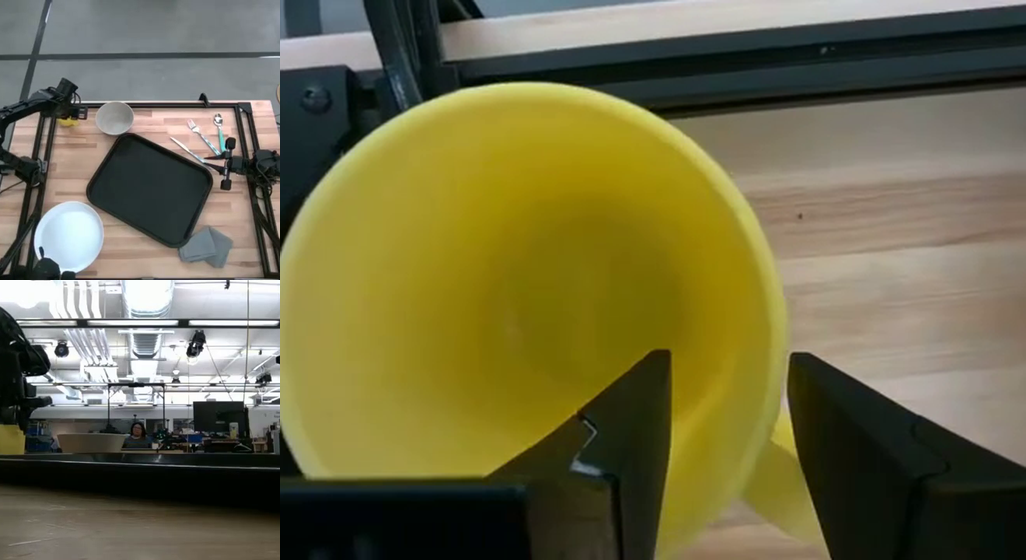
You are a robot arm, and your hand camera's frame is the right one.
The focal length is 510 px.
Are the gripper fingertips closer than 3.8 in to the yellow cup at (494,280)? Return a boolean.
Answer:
True
